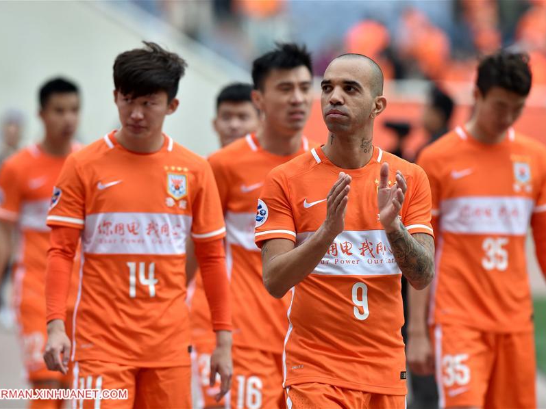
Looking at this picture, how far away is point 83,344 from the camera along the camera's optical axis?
10.7 m

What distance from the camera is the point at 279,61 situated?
1330cm

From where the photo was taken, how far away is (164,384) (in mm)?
10667

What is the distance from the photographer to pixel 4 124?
1305 inches

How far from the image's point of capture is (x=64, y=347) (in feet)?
33.5

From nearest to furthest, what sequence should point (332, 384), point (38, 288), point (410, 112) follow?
1. point (332, 384)
2. point (38, 288)
3. point (410, 112)

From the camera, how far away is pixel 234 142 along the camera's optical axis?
44.6 feet

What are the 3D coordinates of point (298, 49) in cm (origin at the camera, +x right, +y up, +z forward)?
(17, 106, 1341)

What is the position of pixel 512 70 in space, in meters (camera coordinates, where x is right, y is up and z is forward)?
(1.54, 0.86, 12.66)

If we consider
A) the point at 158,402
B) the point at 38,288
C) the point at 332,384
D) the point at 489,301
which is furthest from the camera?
the point at 38,288

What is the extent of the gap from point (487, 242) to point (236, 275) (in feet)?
5.46

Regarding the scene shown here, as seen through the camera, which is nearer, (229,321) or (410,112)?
(229,321)

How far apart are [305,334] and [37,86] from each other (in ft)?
112

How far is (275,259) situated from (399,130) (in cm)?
1022

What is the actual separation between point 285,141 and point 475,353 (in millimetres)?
1952

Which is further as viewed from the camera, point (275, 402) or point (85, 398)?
point (275, 402)

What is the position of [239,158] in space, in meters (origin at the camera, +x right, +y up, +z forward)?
(-0.23, 0.31, 13.22)

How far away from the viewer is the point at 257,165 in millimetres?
13126

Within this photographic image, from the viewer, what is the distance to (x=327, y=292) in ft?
30.1

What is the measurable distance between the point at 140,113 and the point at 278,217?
195cm

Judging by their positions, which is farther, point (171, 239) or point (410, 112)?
point (410, 112)

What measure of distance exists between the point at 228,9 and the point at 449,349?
36090 millimetres

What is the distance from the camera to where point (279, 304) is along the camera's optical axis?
41.6 feet
